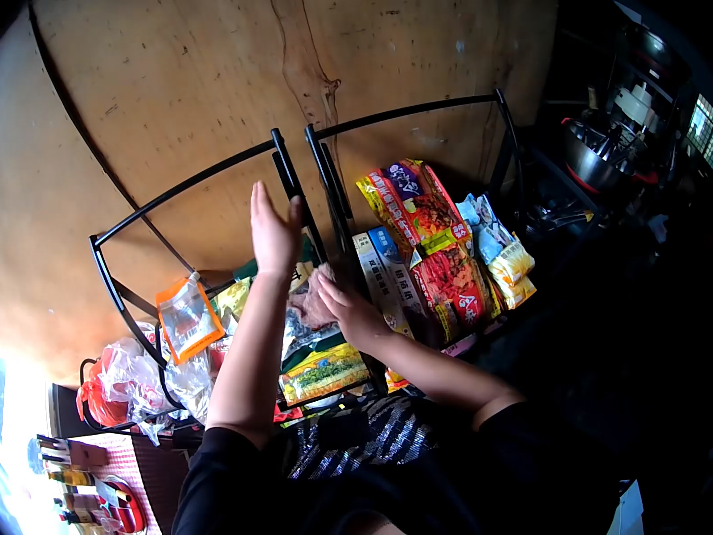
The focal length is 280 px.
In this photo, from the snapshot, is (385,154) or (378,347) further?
(385,154)

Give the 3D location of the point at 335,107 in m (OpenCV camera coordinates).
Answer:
(-0.038, -0.319, 0.480)

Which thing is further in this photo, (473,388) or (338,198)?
(338,198)

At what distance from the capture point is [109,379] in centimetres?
44.6

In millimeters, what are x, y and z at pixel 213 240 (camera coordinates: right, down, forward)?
(-337, -67, 586)

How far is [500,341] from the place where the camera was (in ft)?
4.551

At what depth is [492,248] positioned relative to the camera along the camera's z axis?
23.54 inches

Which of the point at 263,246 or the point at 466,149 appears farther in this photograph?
the point at 466,149

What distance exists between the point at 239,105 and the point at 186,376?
0.555m

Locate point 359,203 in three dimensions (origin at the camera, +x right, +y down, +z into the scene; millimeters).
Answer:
(10, -174, 736)

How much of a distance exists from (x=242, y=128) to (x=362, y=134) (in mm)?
265

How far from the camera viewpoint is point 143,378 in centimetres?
47.6

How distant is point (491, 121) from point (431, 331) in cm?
64.0

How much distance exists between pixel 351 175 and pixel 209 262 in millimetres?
415

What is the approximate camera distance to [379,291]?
1.902 feet

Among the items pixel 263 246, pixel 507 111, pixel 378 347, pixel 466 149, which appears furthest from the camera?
pixel 466 149

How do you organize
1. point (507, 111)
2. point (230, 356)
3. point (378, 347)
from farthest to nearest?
point (507, 111)
point (378, 347)
point (230, 356)

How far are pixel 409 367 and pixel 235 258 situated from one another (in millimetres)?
493

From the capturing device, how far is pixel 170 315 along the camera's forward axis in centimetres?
55.7

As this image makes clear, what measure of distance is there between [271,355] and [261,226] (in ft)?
0.589

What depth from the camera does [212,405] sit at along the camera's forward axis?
0.975 feet

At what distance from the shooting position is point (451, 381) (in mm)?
393

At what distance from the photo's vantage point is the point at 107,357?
52.8cm
